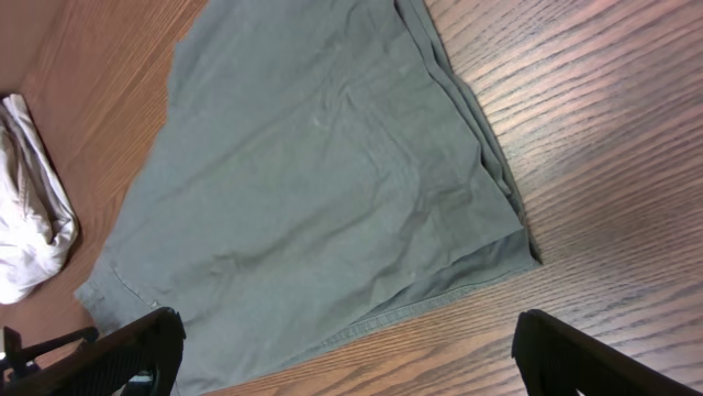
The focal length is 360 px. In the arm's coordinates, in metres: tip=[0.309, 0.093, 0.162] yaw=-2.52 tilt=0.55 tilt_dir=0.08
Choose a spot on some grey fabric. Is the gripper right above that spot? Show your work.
Grey fabric: at (321, 215)
Where the gripper would land: (465, 214)
Offset right in the picture: about -0.118 m
Offset up in the picture: about -0.014 m
Picture right, in the arm's axes = (cos(yaw), sin(yaw)) = (cos(-2.52), sin(-2.52)) = (-0.813, -0.582)
Picture up, in the arm's axes = (-sin(yaw), cos(yaw)) = (0.582, -0.813)
Move = offset right * picture right + offset up * picture up = -0.118 * (-0.813, -0.582) + (-0.014) * (0.582, -0.813) = (0.088, 0.080) m
Target = tip + move = (0.309, 0.093) + (0.088, 0.080) = (0.397, 0.173) m
Distance to move = sqrt(0.088^2 + 0.080^2) = 0.119 m
Lined up (within 0.02 m)? 0.119 >= 0.02, so no
